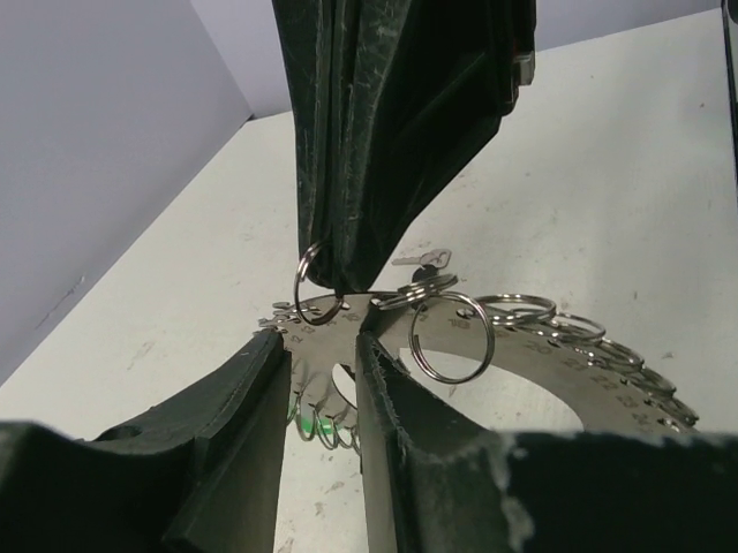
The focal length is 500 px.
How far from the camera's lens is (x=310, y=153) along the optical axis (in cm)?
12.8

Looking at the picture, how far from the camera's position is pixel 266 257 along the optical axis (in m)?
0.544

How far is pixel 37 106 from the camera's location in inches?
24.92

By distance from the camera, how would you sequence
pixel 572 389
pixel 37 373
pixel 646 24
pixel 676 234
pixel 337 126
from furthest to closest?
pixel 646 24
pixel 37 373
pixel 676 234
pixel 572 389
pixel 337 126

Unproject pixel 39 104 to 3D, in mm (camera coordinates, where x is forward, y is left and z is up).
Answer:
(635, 441, 231)

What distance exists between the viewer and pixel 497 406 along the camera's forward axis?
0.313 m

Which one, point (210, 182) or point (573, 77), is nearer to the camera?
point (573, 77)

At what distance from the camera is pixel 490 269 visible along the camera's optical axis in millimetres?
401

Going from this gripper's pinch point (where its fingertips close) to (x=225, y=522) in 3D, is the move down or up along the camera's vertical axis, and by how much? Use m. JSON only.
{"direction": "down", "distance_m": 0.018}

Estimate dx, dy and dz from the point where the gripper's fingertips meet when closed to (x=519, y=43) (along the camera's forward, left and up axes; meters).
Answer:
(0.009, -0.062, 0.091)

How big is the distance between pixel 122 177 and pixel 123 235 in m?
0.089

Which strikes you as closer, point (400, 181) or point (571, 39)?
point (400, 181)

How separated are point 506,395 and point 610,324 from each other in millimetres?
81

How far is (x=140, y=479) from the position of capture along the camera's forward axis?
44mm

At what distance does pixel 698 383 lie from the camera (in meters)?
0.279

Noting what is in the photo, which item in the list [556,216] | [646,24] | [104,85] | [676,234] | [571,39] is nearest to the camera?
[676,234]

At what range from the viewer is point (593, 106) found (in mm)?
513

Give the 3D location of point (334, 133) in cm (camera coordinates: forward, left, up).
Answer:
(12.6, 0.9, 3.6)

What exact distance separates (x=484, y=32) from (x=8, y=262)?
691 millimetres

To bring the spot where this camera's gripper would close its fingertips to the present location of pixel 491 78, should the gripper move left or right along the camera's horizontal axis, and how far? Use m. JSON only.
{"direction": "right", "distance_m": 0.051}

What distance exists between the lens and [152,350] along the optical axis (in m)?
0.497

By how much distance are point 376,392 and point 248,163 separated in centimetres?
72.4

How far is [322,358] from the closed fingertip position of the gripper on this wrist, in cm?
0.9

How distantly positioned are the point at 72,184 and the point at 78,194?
0.052 ft

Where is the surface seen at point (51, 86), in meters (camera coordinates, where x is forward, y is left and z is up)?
(0.647, 0.433, 0.258)

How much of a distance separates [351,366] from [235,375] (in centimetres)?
6.0

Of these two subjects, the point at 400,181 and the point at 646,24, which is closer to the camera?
the point at 400,181
